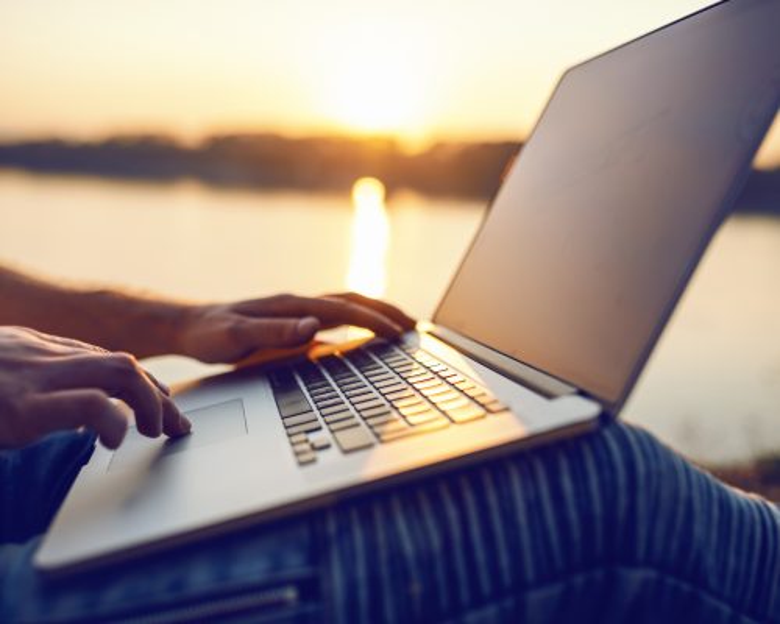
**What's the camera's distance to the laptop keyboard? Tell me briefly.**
Around 534 millimeters.

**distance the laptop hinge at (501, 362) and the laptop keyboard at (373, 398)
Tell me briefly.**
Somewhere around 92 millimeters.

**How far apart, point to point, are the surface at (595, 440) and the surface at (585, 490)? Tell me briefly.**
Straight line: 27 millimeters.

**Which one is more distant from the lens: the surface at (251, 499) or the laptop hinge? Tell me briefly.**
The laptop hinge sits farther back.

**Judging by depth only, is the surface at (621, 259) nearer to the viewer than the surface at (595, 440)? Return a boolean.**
False

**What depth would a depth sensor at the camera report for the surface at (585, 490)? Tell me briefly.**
453 millimeters, roughly.

